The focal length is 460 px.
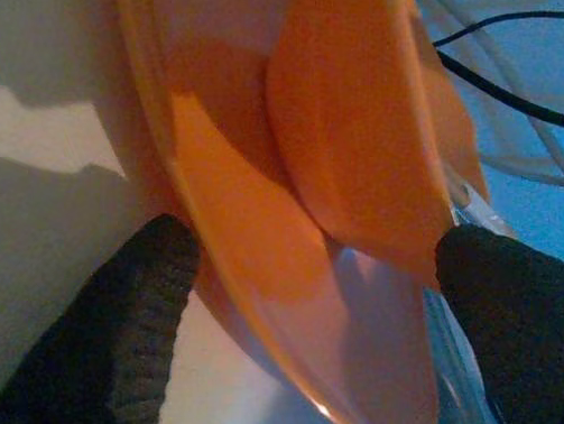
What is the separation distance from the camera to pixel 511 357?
74 millimetres

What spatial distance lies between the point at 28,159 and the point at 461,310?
8.9 centimetres

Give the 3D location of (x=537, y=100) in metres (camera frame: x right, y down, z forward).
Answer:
(0.195, -0.085, 0.342)

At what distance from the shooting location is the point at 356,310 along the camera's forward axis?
6.31 inches

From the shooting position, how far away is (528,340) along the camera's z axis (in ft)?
0.233

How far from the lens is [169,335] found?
0.084m

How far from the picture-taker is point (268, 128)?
15.9 centimetres

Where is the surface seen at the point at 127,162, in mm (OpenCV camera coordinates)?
(-35, -11, 101)

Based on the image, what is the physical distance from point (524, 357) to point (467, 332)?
0.017 m

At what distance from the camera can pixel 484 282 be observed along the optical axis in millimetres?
85

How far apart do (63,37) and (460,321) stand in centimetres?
10.1

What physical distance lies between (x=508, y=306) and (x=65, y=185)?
8.5cm

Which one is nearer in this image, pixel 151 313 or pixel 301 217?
pixel 151 313

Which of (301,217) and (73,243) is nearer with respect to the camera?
(73,243)

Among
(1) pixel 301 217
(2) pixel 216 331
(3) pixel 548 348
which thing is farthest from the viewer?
(1) pixel 301 217

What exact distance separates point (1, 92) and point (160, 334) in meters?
0.053

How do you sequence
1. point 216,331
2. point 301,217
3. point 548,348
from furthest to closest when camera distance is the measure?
point 301,217
point 216,331
point 548,348

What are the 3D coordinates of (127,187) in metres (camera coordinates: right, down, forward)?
(-0.035, -0.005, 0.101)

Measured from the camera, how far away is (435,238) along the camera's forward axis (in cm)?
11.3

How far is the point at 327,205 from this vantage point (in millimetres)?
150

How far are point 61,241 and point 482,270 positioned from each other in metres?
0.081

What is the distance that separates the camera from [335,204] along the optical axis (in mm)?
147

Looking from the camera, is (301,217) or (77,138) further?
(301,217)
